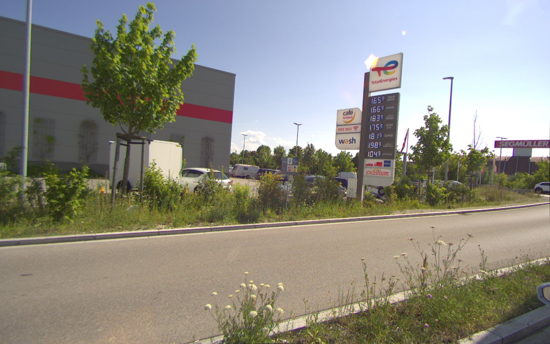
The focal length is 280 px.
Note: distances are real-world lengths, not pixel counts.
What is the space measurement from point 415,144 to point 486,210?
20.2 feet

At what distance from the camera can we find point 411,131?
16.6 meters

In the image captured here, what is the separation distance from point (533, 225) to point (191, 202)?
10.4 metres

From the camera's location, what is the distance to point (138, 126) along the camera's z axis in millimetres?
7953

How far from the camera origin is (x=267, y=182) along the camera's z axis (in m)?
9.01

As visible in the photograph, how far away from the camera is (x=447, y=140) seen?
16206 mm

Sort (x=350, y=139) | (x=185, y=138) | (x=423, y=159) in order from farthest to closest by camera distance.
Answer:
(x=185, y=138)
(x=423, y=159)
(x=350, y=139)

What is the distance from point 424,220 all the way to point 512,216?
14.2 ft

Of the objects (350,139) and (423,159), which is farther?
(423,159)

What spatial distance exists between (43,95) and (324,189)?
62.6ft

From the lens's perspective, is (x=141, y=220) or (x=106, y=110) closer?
(x=141, y=220)

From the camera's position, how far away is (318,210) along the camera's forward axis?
27.7ft

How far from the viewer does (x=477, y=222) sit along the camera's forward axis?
27.7 feet

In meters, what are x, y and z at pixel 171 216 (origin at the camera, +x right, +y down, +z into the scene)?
(-2.55, 0.97, 6.80)

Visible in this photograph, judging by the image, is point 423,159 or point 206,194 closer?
point 206,194

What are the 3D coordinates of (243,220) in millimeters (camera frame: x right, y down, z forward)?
(-835, 1107, 7040)

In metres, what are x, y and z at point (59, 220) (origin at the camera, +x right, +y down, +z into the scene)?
(-4.66, 0.96, 6.04)

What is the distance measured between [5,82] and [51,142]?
3.99m

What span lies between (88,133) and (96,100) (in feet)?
46.8

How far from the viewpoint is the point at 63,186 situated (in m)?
6.23

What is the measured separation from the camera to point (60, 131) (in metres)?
18.5

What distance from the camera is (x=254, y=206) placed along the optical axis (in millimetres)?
8329

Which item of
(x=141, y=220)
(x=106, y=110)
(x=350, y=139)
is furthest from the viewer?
(x=350, y=139)
